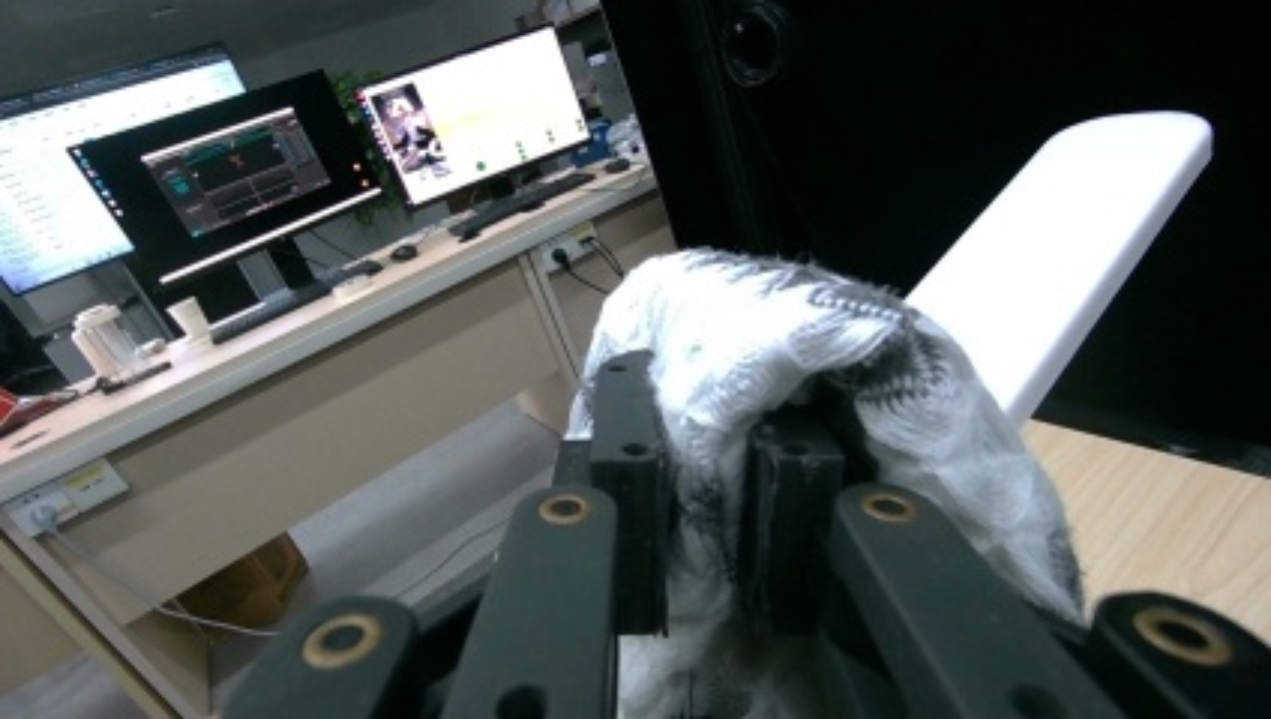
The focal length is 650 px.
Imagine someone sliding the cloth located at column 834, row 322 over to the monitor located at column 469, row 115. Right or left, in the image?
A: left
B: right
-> A
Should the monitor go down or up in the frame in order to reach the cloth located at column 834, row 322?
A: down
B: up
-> A
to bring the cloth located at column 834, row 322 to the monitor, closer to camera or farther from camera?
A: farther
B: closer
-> A
